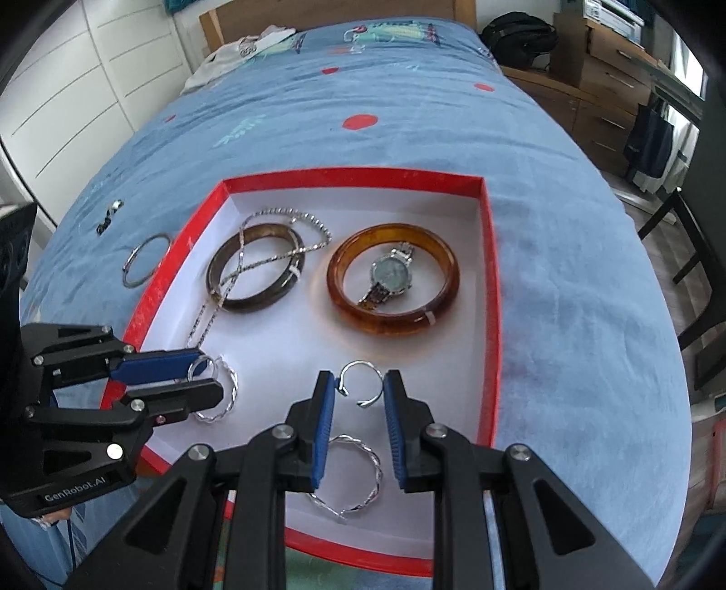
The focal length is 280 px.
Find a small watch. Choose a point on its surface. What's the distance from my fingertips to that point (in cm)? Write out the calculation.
Where the fingertips would meet: pixel (361, 382), depth: about 12.9 cm
Small watch: pixel (391, 277), depth: about 15.6 cm
Ahead = object depth - fingertip depth = 15.6 - 12.9 = 2.7 cm
Right of the fingertips: about 1.8 cm
Down from the fingertips: about -5.2 cm
Distance = sqrt(ahead^2 + right^2 + down^2) = sqrt(2.7^2 + 1.8^2 + (-5.2)^2) = 6.1 cm
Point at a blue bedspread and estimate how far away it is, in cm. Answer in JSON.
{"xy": [593, 380], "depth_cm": 11.1}
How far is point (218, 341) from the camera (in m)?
0.161
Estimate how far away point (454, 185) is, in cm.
15.9
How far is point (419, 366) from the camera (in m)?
0.135
